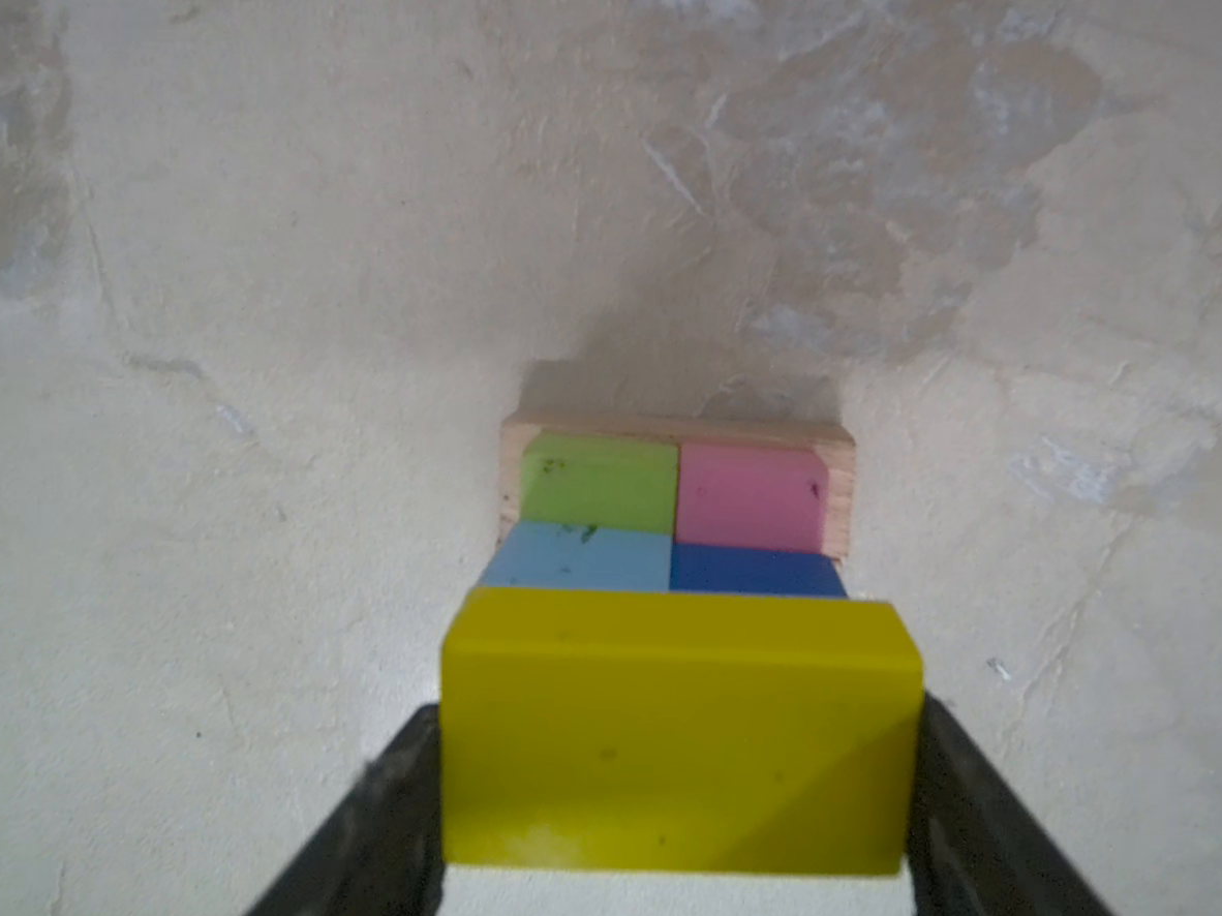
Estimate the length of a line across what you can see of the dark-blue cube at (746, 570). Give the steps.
Real span: about 3.0 cm
Edges: (672, 567), (837, 574)
Span in the image = sqrt((837 - 672)^2 + (574 - 567)^2) = 165 px
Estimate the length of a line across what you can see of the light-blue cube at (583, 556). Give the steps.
Real span: about 3.0 cm
Edges: (495, 553), (671, 559)
Span in the image = sqrt((671 - 495)^2 + (559 - 553)^2) = 176 px
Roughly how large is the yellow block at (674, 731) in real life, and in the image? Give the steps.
Real span: about 6.0 cm
Edges: (441, 724), (915, 740)
Span in the image = sqrt((915 - 441)^2 + (740 - 724)^2) = 474 px
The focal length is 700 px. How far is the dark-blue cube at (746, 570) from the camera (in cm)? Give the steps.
Depth = focal length * real span / span in the image = 700 * 3.0 / 165 = 12.7 cm
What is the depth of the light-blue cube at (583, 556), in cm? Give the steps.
Depth = focal length * real span / span in the image = 700 * 3.0 / 176 = 11.9 cm
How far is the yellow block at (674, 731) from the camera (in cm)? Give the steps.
Depth = focal length * real span / span in the image = 700 * 6.0 / 474 = 8.9 cm
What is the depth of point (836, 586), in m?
0.12
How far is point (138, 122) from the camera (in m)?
0.15
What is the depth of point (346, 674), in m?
0.17
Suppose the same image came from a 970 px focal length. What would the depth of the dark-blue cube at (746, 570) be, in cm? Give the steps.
Depth = focal length * real span / span in the image = 970 * 3.0 / 165 = 17.6 cm
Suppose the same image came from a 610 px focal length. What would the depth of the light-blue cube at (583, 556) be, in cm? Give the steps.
Depth = focal length * real span / span in the image = 610 * 3.0 / 176 = 10.4 cm
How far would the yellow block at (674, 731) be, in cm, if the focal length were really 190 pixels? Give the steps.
Depth = focal length * real span / span in the image = 190 * 6.0 / 474 = 2.4 cm
